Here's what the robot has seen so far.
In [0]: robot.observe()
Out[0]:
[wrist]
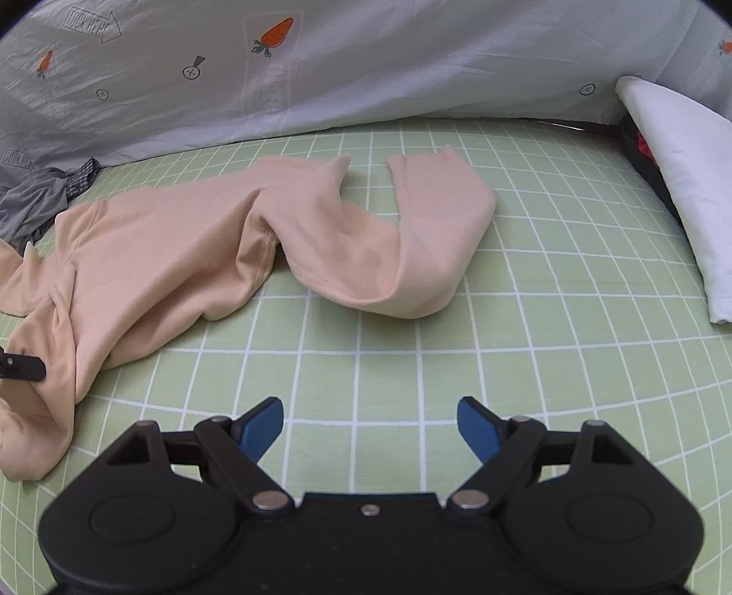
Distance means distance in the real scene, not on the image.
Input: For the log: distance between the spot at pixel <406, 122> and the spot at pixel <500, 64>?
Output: Approx. 15.9 cm.
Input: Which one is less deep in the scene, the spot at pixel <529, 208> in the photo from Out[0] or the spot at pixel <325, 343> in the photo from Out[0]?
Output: The spot at pixel <325, 343> in the photo from Out[0].
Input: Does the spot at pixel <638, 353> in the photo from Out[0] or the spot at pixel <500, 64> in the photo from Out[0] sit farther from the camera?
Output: The spot at pixel <500, 64> in the photo from Out[0].
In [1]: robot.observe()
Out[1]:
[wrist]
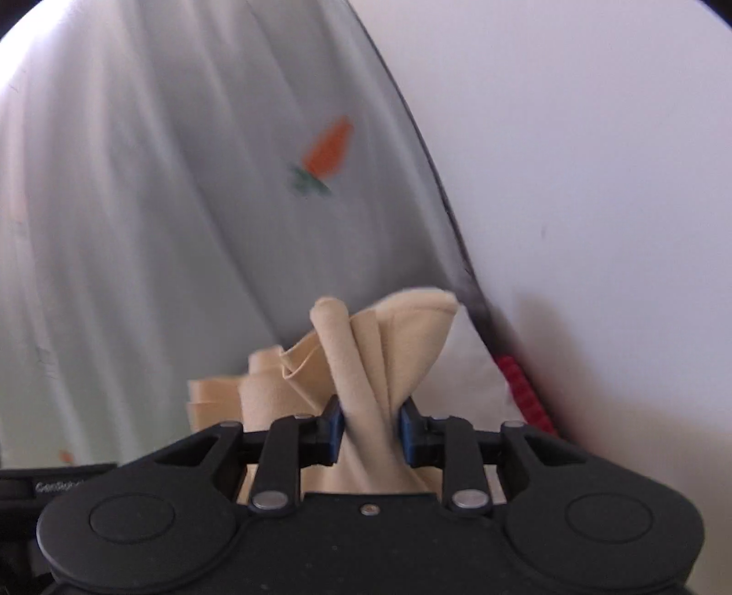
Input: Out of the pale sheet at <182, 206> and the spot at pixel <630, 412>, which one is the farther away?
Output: The pale sheet at <182, 206>.
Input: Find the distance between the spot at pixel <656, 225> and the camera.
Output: Approx. 7.7 cm.
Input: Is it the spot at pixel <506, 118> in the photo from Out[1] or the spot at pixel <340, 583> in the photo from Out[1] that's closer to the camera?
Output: The spot at pixel <340, 583> in the photo from Out[1].
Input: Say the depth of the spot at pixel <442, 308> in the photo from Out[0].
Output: Approx. 21.5 cm.
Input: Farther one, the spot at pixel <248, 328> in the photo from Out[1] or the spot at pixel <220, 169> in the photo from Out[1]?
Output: The spot at pixel <248, 328> in the photo from Out[1].
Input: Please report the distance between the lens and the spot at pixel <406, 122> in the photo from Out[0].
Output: Approx. 41.8 cm.
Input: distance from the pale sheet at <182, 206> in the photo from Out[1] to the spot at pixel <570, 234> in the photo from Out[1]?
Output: Approx. 29.8 cm.
